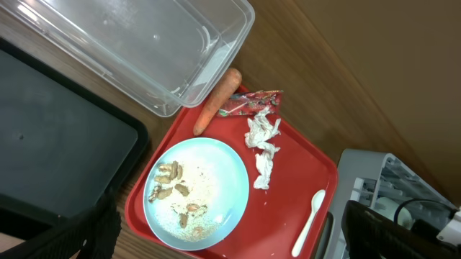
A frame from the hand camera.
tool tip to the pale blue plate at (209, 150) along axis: 27.8cm
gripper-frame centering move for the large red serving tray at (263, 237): 6.5cm right / 32.5cm down
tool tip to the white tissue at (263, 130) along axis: 33.1cm
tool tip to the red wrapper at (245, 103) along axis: 34.2cm
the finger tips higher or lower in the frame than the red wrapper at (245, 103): Lower
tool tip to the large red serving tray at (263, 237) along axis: 25.3cm
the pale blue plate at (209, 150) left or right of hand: Left
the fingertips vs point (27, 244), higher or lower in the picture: Higher
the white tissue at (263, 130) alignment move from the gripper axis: 6.2cm right / 12.6cm down
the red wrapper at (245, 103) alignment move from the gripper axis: 2.8cm right / 7.6cm down
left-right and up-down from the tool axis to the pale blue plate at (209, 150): 3.8cm left / 13.7cm down
